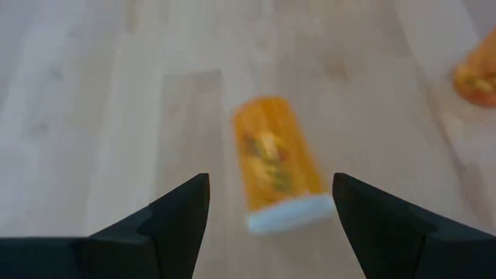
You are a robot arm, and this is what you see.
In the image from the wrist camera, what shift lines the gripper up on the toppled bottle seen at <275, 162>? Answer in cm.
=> 0.3 cm to the right; 0.0 cm up
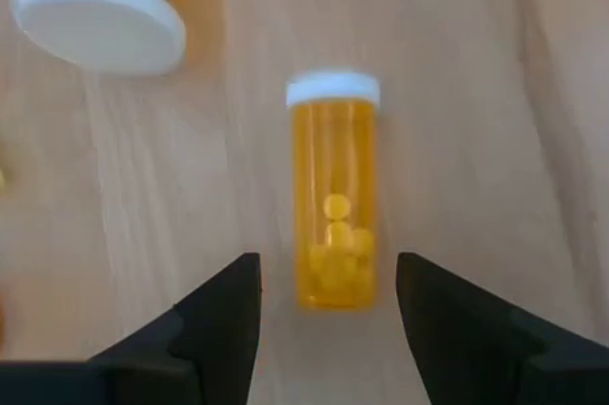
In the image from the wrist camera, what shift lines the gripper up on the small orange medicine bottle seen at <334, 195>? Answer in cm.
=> 0.1 cm to the right; 1.8 cm up
